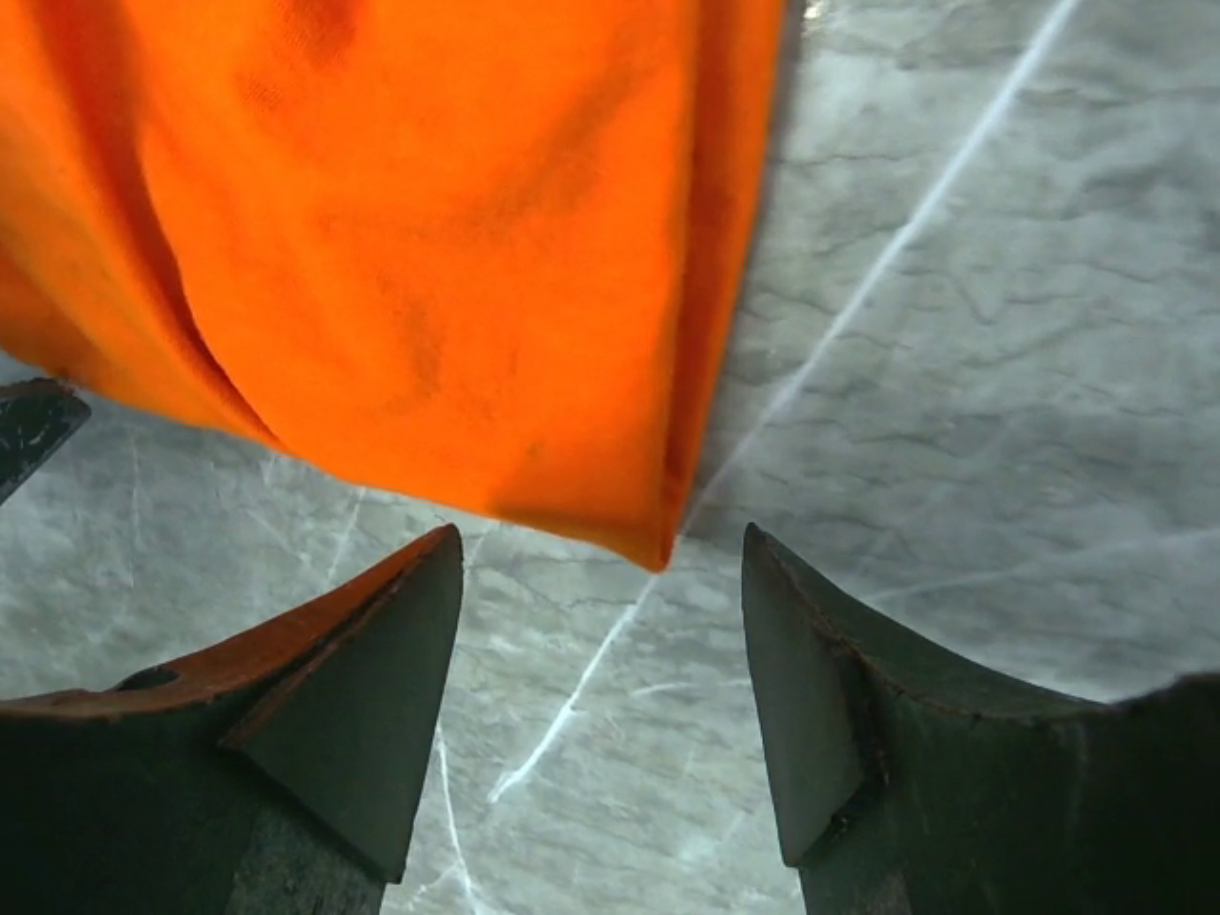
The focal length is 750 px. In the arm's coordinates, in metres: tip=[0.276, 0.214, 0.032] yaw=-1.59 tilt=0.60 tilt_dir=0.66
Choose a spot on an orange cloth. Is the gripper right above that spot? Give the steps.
Orange cloth: pixel (416, 246)
Going straight down, the gripper lands at: (604, 538)
Error right in the picture: about -0.031 m
Error up in the picture: about 0.057 m
Picture right, in the arm's axes = (cos(yaw), sin(yaw)) = (cos(-1.59), sin(-1.59)) = (-0.019, -1.000)
Picture up, in the arm's axes = (-sin(yaw), cos(yaw)) = (1.000, -0.019)
Move = error right * picture right + error up * picture up = -0.031 * (-0.019, -1.000) + 0.057 * (1.000, -0.019) = (0.058, 0.030) m
Goal = tip + move = (0.276, 0.214) + (0.058, 0.030) = (0.334, 0.244) m
Length of the move = sqrt(0.058^2 + 0.030^2) = 0.065 m
Lined up (within 0.02 m)? 0.065 >= 0.02, so no
